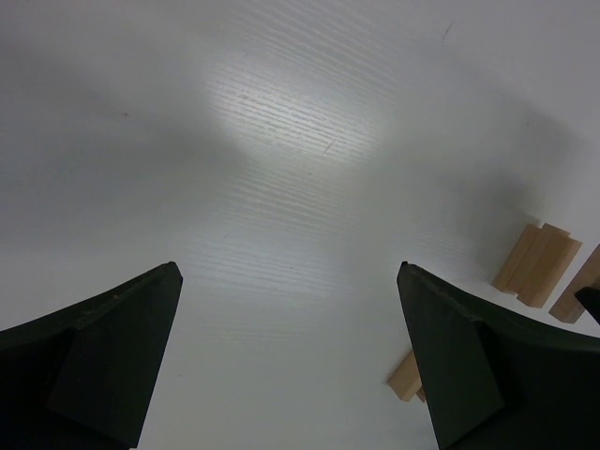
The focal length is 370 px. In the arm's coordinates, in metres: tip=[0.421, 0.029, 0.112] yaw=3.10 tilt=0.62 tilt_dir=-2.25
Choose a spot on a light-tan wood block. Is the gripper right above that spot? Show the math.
Light-tan wood block: pixel (567, 309)
Where the gripper would land: (230, 199)
Error right in the picture ≈ 0.275 m
Error up in the picture ≈ -0.121 m
Picture right, in the arm's axes = (cos(yaw), sin(yaw)) = (cos(3.10), sin(3.10)) = (-0.999, 0.042)
Picture up, in the arm's axes = (-sin(yaw), cos(yaw)) = (-0.042, -0.999)
Move = error right · picture right + error up · picture up = 0.275 · (-0.999, 0.042) + (-0.121) · (-0.042, -0.999) = (-0.270, 0.132) m
New position = tip + move = (0.421, 0.029) + (-0.270, 0.132) = (0.151, 0.161) m
Length of the move = √((-0.270)² + 0.132²) = 0.301 m
Lined up (within 0.02 m)? 0.301 ≥ 0.02, so no
